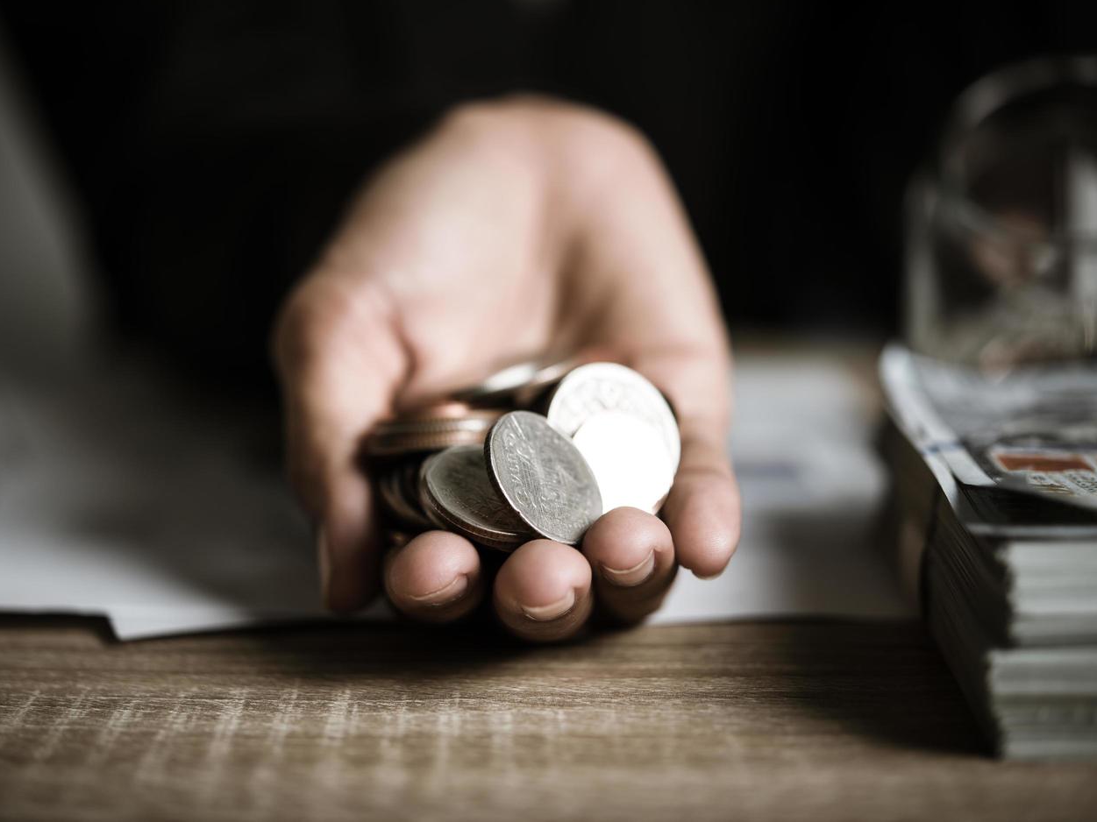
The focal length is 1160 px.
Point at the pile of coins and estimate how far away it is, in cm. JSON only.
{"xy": [526, 455], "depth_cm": 20.1}
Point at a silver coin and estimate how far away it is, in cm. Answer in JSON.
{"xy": [613, 396], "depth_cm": 22.5}
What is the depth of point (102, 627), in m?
0.221
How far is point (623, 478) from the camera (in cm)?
21.3
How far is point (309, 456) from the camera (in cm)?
22.5
